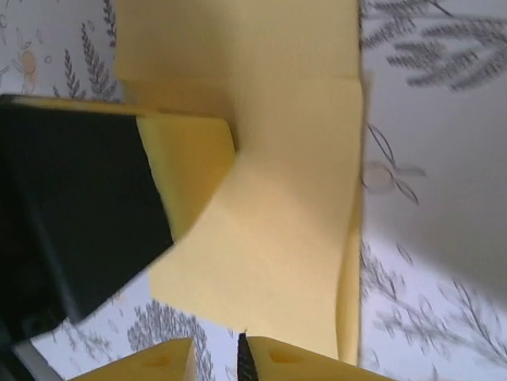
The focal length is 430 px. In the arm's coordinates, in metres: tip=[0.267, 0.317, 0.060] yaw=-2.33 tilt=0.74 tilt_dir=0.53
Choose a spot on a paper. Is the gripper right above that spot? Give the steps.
Paper: pixel (286, 214)
Spot straight below the gripper: (324, 278)
Gap right in the picture ≈ -0.014 m
Gap up in the picture ≈ 0.017 m
Picture right, in the arm's axes = (cos(yaw), sin(yaw)) = (cos(-2.33), sin(-2.33)) = (-0.688, -0.725)
Picture up, in the arm's axes = (-sin(yaw), cos(yaw)) = (0.725, -0.688)
Move = gap right * picture right + gap up * picture up = -0.014 * (-0.688, -0.725) + 0.017 * (0.725, -0.688) = (0.022, -0.002) m
New position = tip + move = (0.267, 0.317) + (0.022, -0.002) = (0.289, 0.315) m
Distance to move = sqrt(0.022^2 + (-0.002)^2) = 0.022 m
Lined up (within 0.02 m)? 0.022 >= 0.02, so no
